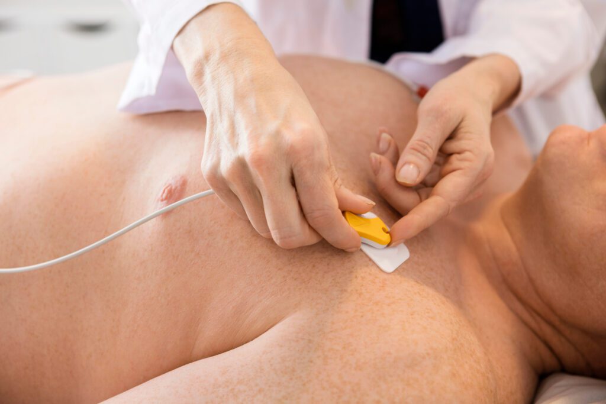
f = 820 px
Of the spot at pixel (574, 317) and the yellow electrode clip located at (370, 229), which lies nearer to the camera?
the yellow electrode clip located at (370, 229)
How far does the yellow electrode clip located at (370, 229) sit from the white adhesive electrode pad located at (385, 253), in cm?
3.2cm
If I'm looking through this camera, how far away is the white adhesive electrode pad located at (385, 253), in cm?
58.0cm
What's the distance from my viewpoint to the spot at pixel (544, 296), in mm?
658mm
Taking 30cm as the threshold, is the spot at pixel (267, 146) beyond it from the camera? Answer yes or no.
yes
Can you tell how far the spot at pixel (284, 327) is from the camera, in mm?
548mm
